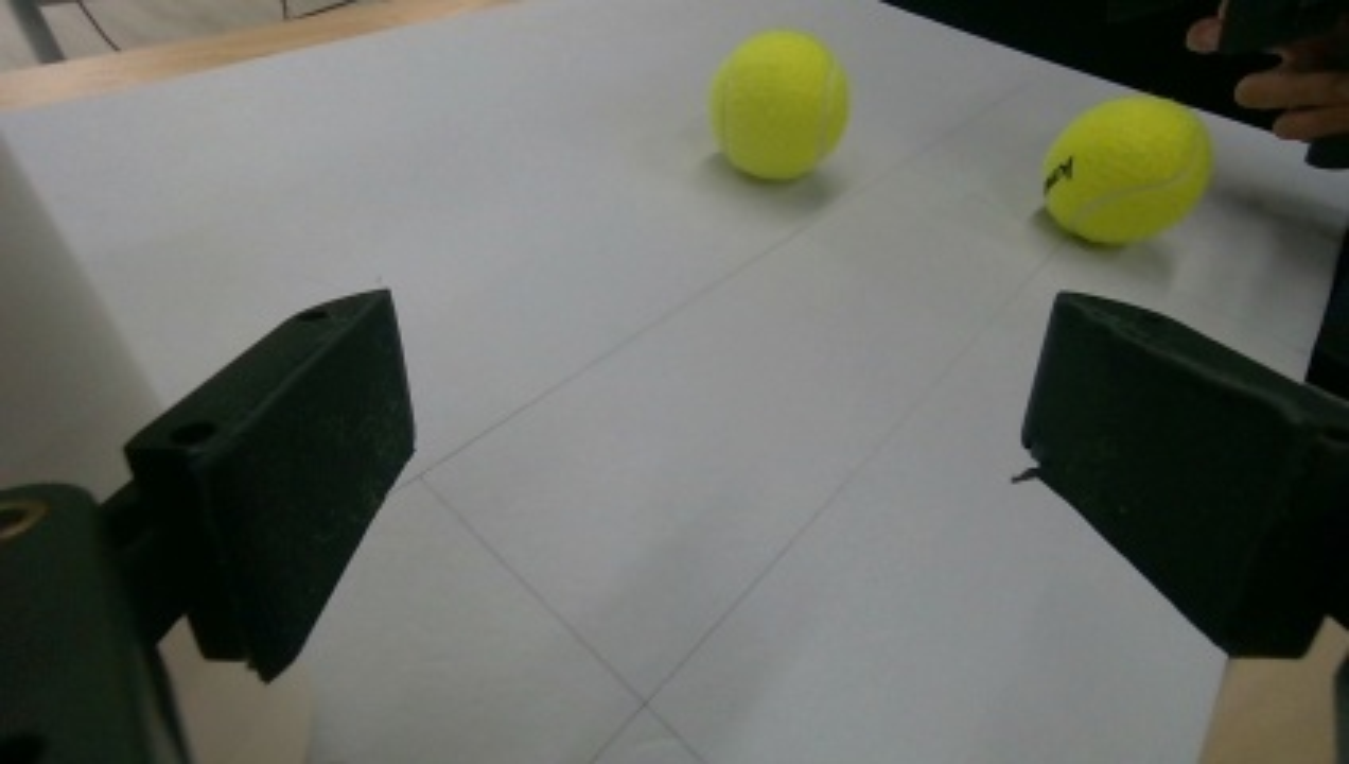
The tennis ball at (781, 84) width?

6.3 cm

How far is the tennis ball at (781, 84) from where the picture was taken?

29.9 cm

